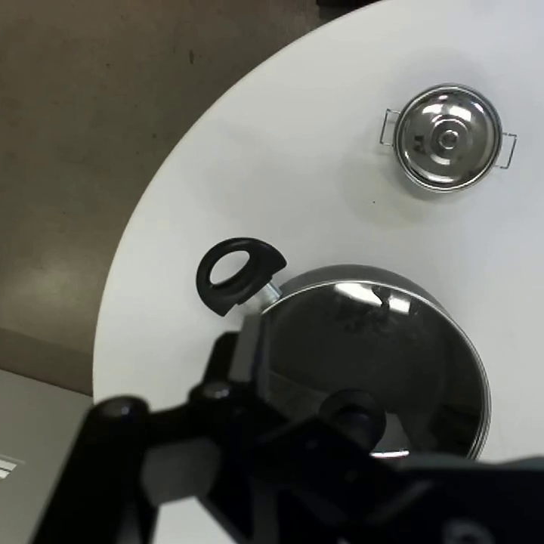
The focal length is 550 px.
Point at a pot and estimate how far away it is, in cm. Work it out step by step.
Location: (372, 363)
Opposite edges: (196, 280), (490, 411)
Size in pixels = sqrt((490 - 196)**2 + (411 - 280)**2) = 322 px
True size ~ 28.8 cm
Distance from the camera = focal length * true size / size in pixels = 550 * 28.8 / 322 = 49.2 cm
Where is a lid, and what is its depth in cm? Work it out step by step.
Location: (446, 142)
Opposite edges: (404, 168), (492, 106)
Size in pixels = sqrt((492 - 404)**2 + (168 - 106)**2) = 108 px
True size ~ 9.7 cm
Distance from the camera = focal length * true size / size in pixels = 550 * 9.7 / 108 = 49.4 cm
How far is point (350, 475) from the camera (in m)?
0.086
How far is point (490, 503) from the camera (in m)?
0.088
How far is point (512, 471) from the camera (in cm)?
9.6
